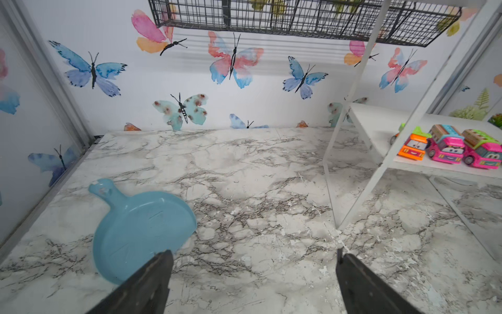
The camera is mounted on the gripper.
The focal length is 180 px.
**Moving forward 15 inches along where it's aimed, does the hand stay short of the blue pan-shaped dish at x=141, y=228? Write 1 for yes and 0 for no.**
0

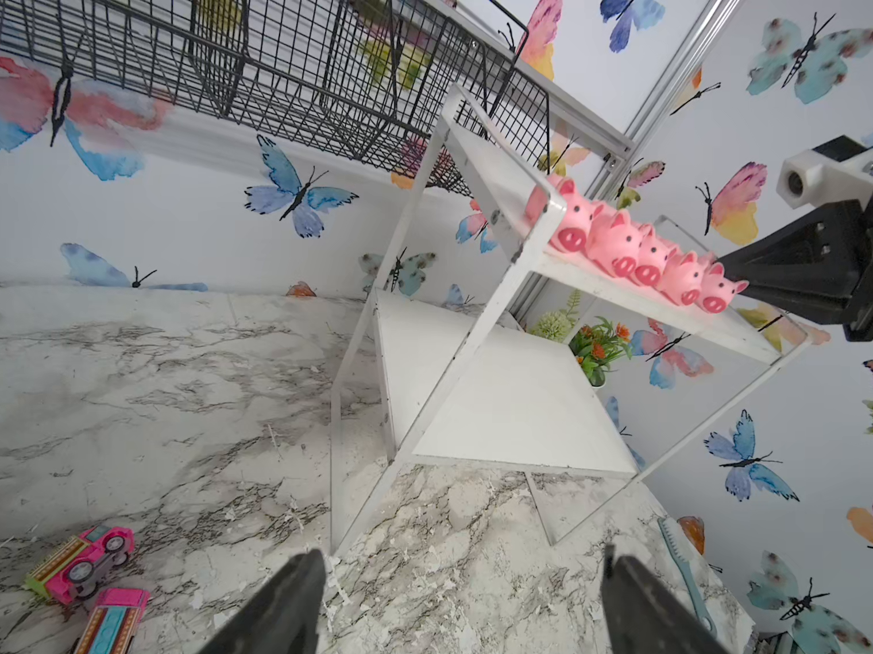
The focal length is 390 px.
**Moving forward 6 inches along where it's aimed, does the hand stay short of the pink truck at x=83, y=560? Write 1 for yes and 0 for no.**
0

